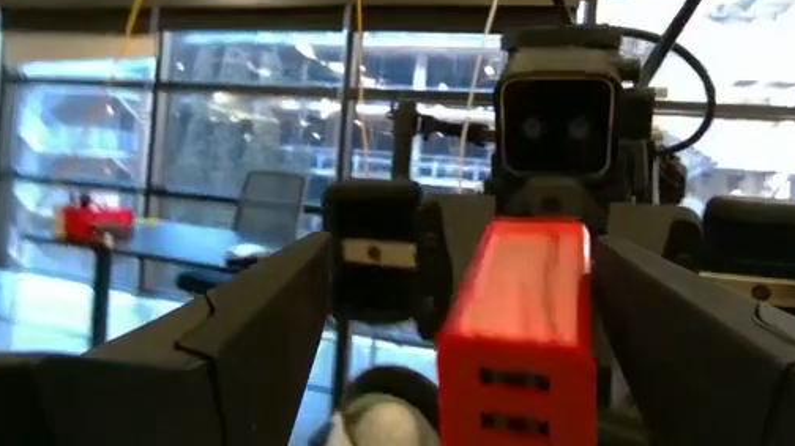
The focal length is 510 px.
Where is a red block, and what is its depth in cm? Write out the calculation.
Position in the image: (515, 345)
Edges: (442, 332), (592, 332)
Apparent size = 592 − 442 = 150 px
Actual size ≈ 2.5 cm
Distance from the camera = focal length × actual size / apparent size = 510 × 2.5 / 150 = 8.5 cm
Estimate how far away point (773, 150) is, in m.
3.048
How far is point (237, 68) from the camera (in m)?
3.745
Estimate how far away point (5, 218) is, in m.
4.092
